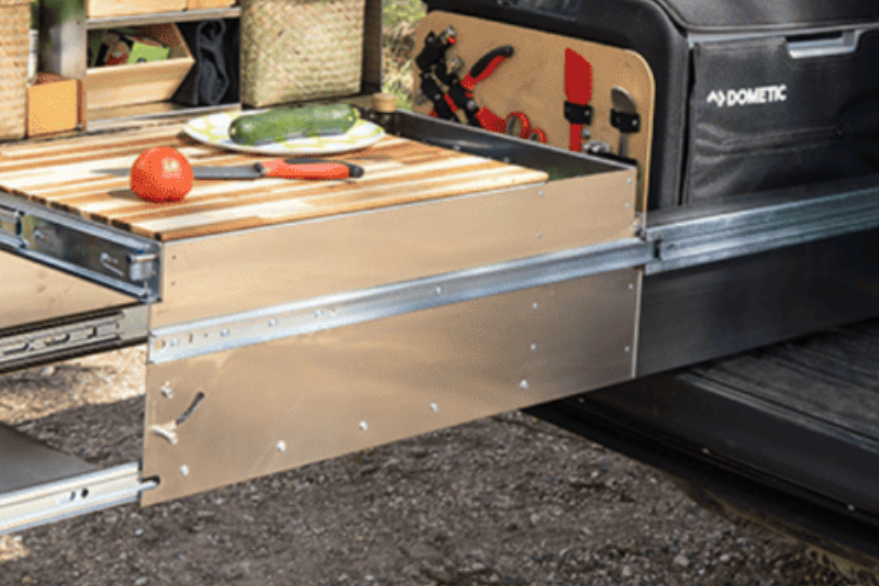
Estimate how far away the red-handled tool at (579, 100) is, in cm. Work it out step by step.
Edges: (577, 53), (579, 152)
True size across the view ≈ 18.4 cm
Size in the image = √((579 − 577)² + (152 − 53)²) = 99 px
Focal length ≈ 1710 px
Depth = focal length × true size / size in the image = 1710 × 18.4 / 99 = 317.8 cm
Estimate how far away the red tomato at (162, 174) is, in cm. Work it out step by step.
Edges: (130, 174), (194, 175)
True size across the view ≈ 9.9 cm
Size in the image = √((194 − 130)² + (175 − 174)²) = 64 px
Depth = focal length × true size / size in the image = 1710 × 9.9 / 64 = 264.5 cm
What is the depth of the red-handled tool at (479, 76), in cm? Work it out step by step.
Edges: (505, 45), (495, 132)
True size across the view ≈ 17.5 cm
Size in the image = √((505 − 495)² + (132 − 45)²) = 88 px
Depth = focal length × true size / size in the image = 1710 × 17.5 / 88 = 340.1 cm
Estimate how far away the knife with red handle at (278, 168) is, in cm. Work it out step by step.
Edges: (192, 169), (364, 169)
True size across the view ≈ 28.4 cm
Size in the image = 364 − 192 = 172 px
Depth = focal length × true size / size in the image = 1710 × 28.4 / 172 = 282.3 cm
